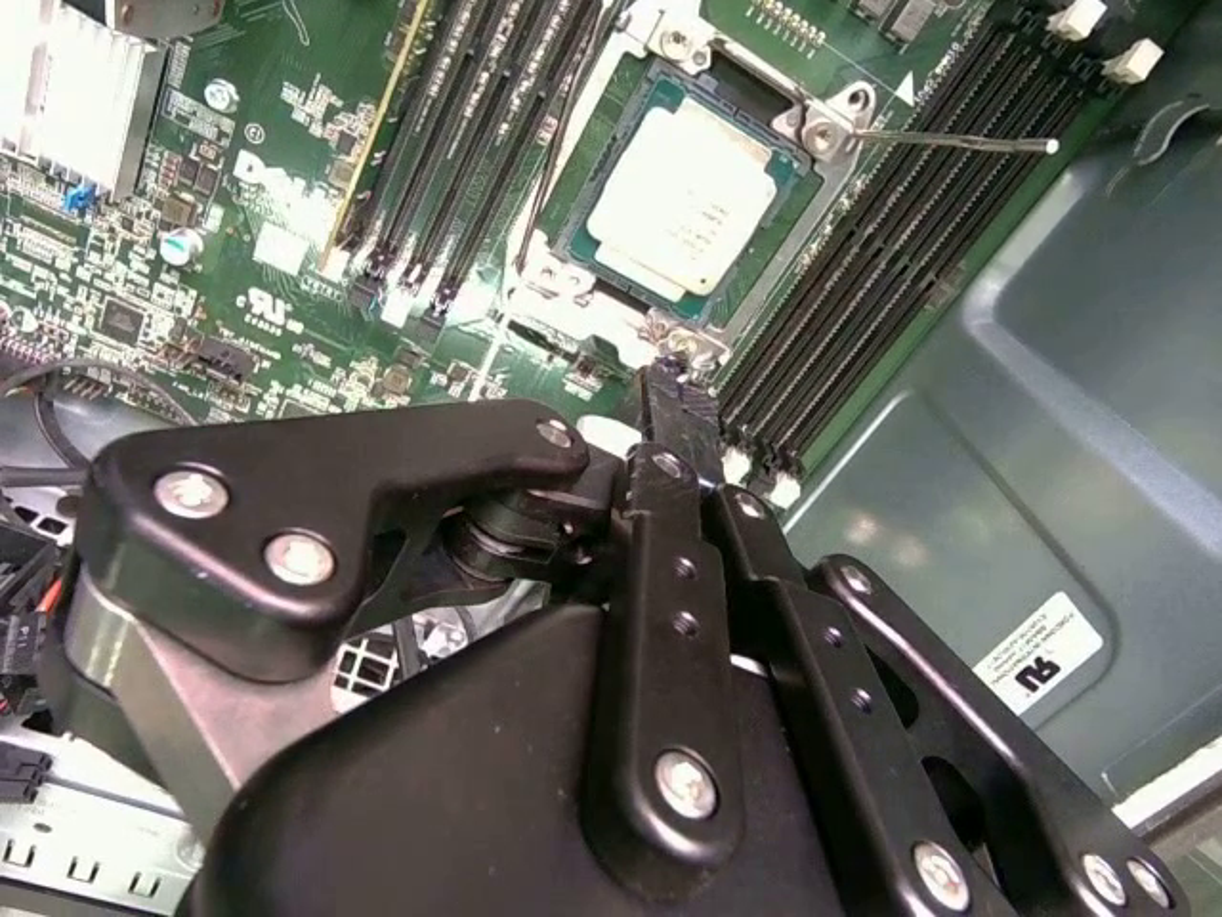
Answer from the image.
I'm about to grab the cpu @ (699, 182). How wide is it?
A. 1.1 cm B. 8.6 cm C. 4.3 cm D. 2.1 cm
C
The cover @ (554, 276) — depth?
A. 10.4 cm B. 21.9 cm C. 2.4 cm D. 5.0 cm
B
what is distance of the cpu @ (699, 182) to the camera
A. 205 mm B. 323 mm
A
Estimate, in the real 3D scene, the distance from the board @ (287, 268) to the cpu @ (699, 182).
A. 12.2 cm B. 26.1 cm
A
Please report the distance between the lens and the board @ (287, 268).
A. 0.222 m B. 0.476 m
A
